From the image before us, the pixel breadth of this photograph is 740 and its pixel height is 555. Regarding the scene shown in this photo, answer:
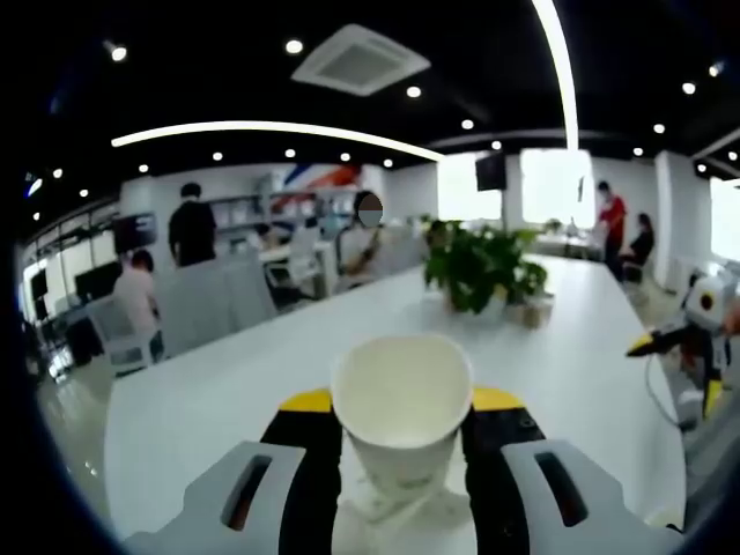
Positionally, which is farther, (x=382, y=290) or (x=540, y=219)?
(x=540, y=219)

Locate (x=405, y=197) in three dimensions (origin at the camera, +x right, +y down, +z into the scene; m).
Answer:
(0.299, -2.450, 6.690)

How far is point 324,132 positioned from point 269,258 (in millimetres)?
2241

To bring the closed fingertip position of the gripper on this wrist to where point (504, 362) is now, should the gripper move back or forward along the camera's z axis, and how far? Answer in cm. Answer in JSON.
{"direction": "forward", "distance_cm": 38.0}

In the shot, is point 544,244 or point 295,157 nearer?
point 544,244

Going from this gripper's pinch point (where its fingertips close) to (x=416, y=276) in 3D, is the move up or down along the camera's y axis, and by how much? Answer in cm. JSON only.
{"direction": "up", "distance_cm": 8.6}

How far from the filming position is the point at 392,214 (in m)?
7.11

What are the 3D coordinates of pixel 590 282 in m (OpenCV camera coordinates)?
(0.997, -0.006, 0.969)

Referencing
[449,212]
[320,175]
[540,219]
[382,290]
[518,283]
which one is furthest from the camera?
[449,212]

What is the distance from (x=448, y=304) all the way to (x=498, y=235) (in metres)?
0.26

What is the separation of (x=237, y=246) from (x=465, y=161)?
5528 millimetres

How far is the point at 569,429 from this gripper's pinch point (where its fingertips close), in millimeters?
385

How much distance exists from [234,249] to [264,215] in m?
0.91

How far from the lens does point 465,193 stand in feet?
18.70

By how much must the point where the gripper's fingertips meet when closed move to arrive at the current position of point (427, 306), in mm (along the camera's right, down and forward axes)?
(117, 31, 739)

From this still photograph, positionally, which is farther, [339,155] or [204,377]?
[339,155]

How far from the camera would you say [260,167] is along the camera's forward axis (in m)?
4.14

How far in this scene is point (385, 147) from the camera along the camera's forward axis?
5995mm

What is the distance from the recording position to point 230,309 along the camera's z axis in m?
0.73

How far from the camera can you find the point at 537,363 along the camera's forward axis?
1.568ft

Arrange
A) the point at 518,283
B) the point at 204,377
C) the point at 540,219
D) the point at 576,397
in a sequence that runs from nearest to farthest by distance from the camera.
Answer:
the point at 576,397
the point at 204,377
the point at 518,283
the point at 540,219

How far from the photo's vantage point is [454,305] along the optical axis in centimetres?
70.8

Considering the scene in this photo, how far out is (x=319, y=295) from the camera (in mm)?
2920

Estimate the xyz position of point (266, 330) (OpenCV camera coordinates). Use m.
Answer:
(-0.428, 0.154, 0.735)

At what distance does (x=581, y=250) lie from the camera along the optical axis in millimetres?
2444

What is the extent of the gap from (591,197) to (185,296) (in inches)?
237.77

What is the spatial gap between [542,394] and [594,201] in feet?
17.96
